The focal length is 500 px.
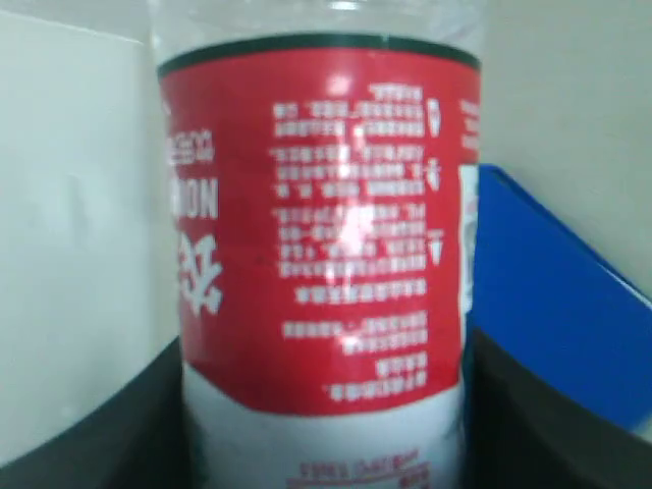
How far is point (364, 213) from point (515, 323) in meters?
0.28

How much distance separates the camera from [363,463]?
0.249ft

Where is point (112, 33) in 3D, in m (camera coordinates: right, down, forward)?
(-0.367, -0.331, 0.878)

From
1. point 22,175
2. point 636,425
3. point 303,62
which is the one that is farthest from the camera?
point 22,175

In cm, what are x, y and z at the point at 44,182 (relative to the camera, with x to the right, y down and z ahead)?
(-46.0, -6.8, 83.3)

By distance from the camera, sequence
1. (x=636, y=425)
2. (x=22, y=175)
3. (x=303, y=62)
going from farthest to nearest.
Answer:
(x=22, y=175) > (x=636, y=425) > (x=303, y=62)

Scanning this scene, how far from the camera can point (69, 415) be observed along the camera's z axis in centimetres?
86.9

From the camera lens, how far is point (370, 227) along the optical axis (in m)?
0.07

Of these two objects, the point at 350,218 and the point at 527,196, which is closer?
the point at 350,218

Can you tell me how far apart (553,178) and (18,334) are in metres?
0.83

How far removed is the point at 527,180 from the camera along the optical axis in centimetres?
32.5

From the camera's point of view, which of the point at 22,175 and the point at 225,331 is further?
the point at 22,175

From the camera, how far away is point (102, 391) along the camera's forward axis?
910mm

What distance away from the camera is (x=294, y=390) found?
74 millimetres

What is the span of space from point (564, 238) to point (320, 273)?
268 millimetres

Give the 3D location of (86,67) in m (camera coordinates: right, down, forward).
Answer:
(-0.409, -0.269, 0.870)

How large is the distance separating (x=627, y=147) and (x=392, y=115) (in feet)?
0.84

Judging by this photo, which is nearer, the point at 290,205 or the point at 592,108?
the point at 290,205

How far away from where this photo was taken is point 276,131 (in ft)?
0.23

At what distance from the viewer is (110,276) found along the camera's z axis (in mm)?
910

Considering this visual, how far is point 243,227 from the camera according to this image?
0.07m

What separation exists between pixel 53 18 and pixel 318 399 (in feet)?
3.05

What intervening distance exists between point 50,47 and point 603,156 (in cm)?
85.9
